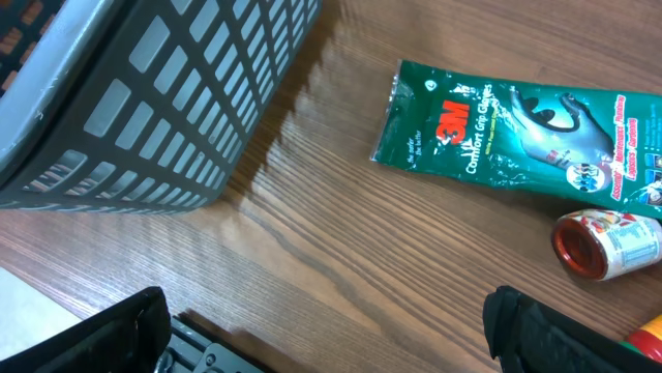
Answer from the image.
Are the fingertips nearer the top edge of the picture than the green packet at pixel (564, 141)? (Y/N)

N

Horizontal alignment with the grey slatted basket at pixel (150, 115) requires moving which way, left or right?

left

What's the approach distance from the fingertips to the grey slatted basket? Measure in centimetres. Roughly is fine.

11

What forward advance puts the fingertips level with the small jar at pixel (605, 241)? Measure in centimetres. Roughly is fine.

18

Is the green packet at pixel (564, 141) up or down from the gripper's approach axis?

down

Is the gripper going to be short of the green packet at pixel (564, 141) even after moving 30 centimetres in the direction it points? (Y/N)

N

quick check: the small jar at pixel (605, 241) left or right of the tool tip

right

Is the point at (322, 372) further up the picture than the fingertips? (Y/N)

N

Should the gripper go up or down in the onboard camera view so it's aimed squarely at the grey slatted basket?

up

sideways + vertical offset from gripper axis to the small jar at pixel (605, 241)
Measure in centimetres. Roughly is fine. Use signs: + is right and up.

(25, -10)

